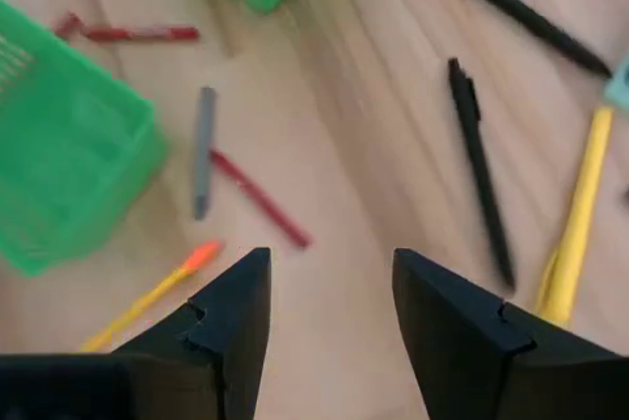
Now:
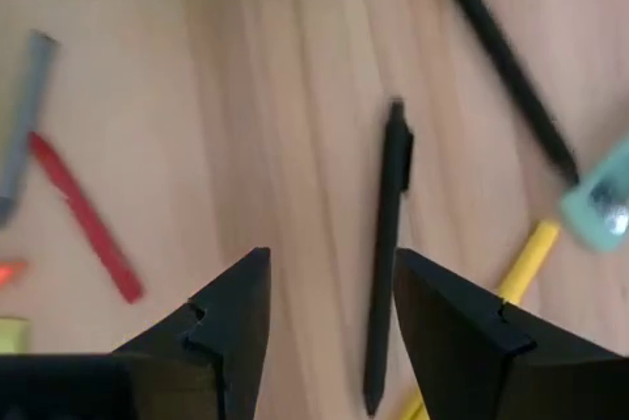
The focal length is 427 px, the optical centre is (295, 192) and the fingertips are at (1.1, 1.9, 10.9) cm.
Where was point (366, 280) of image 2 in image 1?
[472, 188]
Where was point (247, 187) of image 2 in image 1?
[364, 148]
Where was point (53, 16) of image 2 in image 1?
[210, 76]
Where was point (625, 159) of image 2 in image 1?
out of view
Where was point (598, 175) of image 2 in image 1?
[626, 62]
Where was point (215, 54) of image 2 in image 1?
[319, 71]
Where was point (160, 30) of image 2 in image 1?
[279, 67]
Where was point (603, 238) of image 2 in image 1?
out of view
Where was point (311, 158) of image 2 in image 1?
[405, 120]
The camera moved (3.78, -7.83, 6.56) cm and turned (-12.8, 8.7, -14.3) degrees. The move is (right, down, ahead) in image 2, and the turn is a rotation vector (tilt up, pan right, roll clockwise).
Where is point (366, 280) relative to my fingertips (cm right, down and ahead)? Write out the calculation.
Same point in image 1: (472, 188)
Lens distortion: small
With the camera's turn undone = (472, 188) rotated by (12.8, -8.7, 14.3) degrees = (410, 129)
Disparity in y = 129 - 280 = -151 px
Pixels from centre = 129 - 192 = -63 px
Depth = (focal length · move down - pixels from centre · move ahead) / disparity = (427 · (-7.83) - (-63) · 6.56) / (-151) = (-3343.41 - (-413.28)) / (-151) = -2930.13 / (-151) = 19.4 cm
Right of the camera = (x - centre x) · depth / focal length = (366 - 295) · 19.4 / 427 = 3.2 cm
Down from the camera = (y - centre y) · depth / focal length = (280 - 192) · 19.4 / 427 = 4.0 cm
Offset = (right, down, depth) - fingertips = (3.2, 4.0, 19.4) - (1.1, 1.9, 10.9) = (2.1, 2.1, 8.5) cm
Between the fingers? no
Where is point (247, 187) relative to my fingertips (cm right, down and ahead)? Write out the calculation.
Same point in image 1: (364, 148)
Lens distortion: small
With the camera's turn undone = (364, 148) rotated by (12.8, -8.7, 14.3) degrees = (322, 61)
Disparity in y = 61 - 187 = -126 px
Pixels from centre = 61 - 192 = -131 px
Depth = (focal length · move down - pixels from centre · move ahead) / disparity = (427 · (-7.83) - (-131) · 6.56) / (-126) = (-3343.41 - (-859.36)) / (-126) = -2484.05 / (-126) = 19.7 cm
Right of the camera = (x - centre x) · depth / focal length = (247 - 295) · 19.7 / 427 = -2.2 cm
Down from the camera = (y - centre y) · depth / focal length = (187 - 192) · 19.7 / 427 = -0.2 cm
Offset = (right, down, depth) - fingertips = (-2.2, -0.2, 19.7) - (1.1, 1.9, 10.9) = (-3.3, -2.1, 8.8) cm
Between the fingers? no
